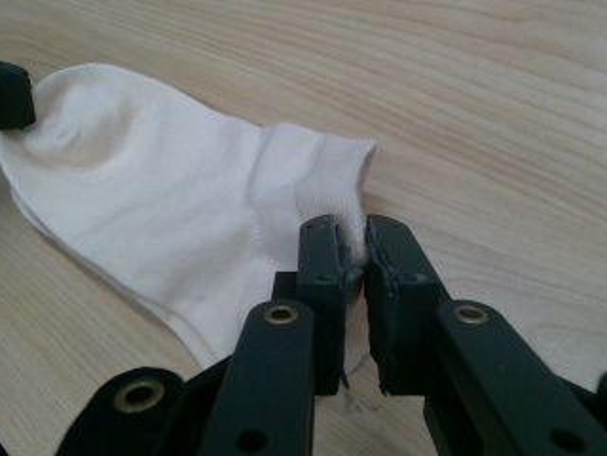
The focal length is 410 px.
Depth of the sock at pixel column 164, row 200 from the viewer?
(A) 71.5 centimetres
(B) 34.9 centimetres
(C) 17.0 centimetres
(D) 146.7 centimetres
(C)
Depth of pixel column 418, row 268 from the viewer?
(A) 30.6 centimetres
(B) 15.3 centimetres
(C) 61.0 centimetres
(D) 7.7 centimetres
(D)
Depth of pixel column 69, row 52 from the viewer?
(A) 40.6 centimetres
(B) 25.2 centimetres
(B)
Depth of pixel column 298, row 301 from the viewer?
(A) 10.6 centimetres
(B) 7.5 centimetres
(B)
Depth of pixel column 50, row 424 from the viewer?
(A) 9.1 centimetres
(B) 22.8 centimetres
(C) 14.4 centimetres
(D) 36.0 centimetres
(C)
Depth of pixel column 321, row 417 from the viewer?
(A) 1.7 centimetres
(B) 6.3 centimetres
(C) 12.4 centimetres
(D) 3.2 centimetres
(C)
